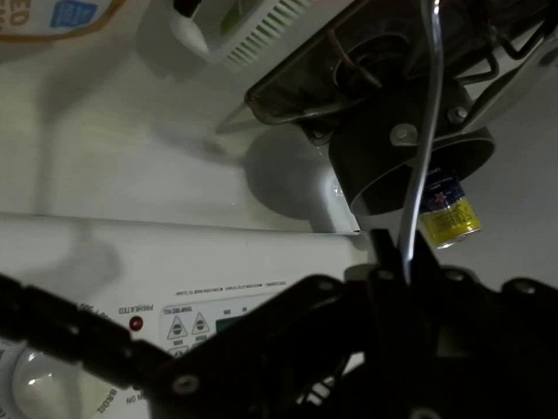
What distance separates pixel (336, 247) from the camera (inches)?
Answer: Measured from the camera, pixel (336, 247) is 19.3in away.
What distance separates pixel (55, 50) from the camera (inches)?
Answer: Measured from the camera, pixel (55, 50) is 11.5in away.
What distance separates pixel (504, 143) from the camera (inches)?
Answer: Measured from the camera, pixel (504, 143) is 21.5in away.
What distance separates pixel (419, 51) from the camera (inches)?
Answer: Measured from the camera, pixel (419, 51) is 15.0in away.
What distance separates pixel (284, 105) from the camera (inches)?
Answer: Measured from the camera, pixel (284, 105) is 17.3in away.
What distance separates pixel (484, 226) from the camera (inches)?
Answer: Measured from the camera, pixel (484, 226) is 21.8in away.
